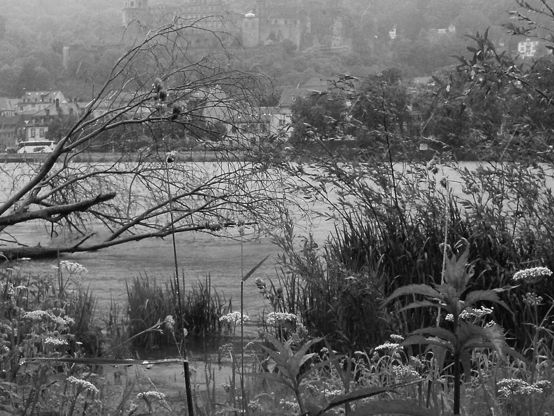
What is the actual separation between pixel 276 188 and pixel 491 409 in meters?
6.44

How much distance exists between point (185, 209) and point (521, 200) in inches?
170

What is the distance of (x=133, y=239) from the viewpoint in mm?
9534

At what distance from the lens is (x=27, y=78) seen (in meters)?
21.4

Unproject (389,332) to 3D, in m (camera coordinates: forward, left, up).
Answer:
(4.51, -0.65, -0.72)

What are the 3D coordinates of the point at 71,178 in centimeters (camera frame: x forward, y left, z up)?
(908, 241, 35)

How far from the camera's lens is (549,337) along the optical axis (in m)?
4.16

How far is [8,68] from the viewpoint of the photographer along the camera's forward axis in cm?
2242

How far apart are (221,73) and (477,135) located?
335cm

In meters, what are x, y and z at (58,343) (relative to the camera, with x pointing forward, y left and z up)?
(2.54, 0.72, -0.44)

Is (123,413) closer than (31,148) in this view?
Yes

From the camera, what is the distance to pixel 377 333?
4.71 metres

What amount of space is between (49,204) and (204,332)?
13.3 feet

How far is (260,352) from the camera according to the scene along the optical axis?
420 cm

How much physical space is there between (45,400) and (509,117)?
12.9 feet

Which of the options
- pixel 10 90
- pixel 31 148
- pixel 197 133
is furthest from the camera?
pixel 10 90

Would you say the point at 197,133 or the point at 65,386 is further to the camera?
the point at 197,133

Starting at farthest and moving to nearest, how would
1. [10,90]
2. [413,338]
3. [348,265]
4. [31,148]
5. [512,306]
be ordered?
[10,90] > [31,148] > [348,265] > [512,306] > [413,338]

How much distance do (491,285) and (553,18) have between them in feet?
5.82

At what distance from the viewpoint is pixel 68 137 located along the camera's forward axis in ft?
27.4

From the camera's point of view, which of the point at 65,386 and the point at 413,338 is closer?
the point at 413,338

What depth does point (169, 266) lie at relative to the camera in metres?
12.1

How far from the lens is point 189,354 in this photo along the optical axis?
18.0 feet
